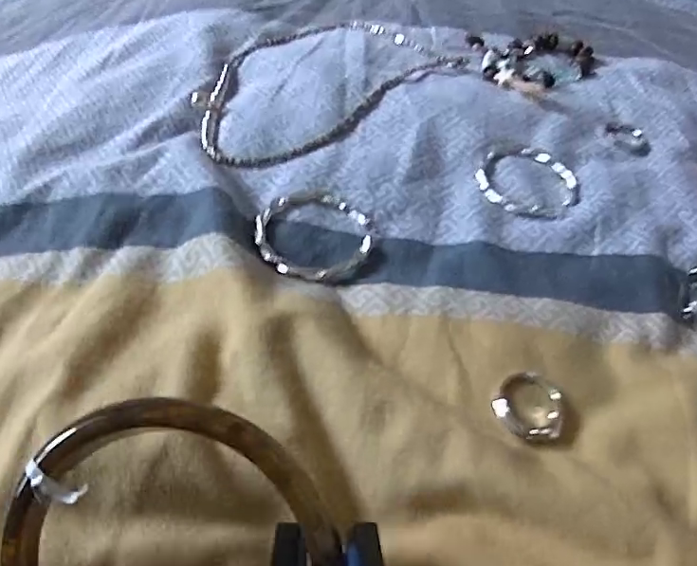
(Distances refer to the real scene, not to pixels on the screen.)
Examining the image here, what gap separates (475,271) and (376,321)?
0.128 feet

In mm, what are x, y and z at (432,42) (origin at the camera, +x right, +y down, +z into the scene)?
(46, -134, 300)

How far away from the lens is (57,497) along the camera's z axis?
10.6cm

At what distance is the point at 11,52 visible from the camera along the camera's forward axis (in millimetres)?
331

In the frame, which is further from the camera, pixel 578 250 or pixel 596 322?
pixel 578 250

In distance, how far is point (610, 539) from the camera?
118 millimetres

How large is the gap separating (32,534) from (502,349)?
0.130 meters

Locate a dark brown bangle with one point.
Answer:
(109, 435)

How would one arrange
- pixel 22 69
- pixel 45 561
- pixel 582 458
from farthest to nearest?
pixel 22 69, pixel 582 458, pixel 45 561

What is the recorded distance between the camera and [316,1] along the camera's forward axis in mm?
347

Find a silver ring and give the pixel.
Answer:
[530,410]

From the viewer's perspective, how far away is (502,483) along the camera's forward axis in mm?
131

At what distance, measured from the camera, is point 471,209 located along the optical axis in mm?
204

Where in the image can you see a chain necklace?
[279, 99]

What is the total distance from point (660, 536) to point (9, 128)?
12.32 inches

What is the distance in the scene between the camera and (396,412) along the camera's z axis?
14.3cm

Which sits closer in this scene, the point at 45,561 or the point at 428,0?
the point at 45,561

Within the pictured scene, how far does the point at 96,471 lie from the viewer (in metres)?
0.128

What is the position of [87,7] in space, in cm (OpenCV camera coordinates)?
(-19.2, -22.0, 37.9)

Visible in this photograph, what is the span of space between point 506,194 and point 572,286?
0.047 m

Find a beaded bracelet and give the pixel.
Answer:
[528,65]

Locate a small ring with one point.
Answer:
(625,137)
